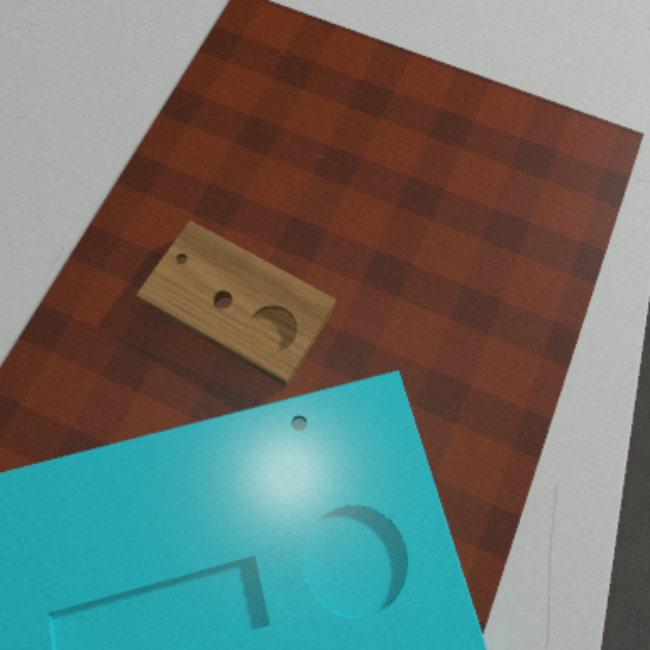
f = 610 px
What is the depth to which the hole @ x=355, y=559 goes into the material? 4 millimetres
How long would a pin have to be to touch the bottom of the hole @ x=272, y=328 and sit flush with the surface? 4 millimetres
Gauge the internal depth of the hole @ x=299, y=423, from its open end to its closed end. 7 millimetres
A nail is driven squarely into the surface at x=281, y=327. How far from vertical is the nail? 0°
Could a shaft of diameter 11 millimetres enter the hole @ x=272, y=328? yep
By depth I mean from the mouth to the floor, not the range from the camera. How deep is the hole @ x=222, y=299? 9 millimetres
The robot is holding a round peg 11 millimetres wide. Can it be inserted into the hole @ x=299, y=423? nope
